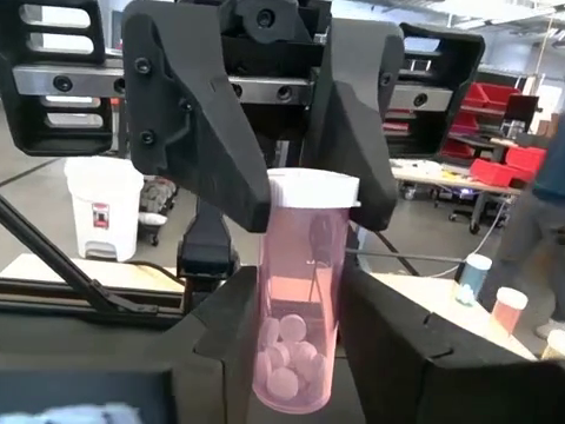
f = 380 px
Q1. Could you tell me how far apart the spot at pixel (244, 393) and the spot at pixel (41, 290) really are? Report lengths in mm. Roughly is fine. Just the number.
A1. 630

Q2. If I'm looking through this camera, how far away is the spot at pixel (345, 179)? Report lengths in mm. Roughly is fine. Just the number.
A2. 94

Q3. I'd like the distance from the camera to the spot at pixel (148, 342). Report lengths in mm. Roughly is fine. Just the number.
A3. 532

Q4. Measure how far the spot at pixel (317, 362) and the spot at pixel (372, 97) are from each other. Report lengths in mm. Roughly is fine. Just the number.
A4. 83

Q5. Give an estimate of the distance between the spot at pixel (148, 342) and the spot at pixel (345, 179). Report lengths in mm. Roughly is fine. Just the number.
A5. 523

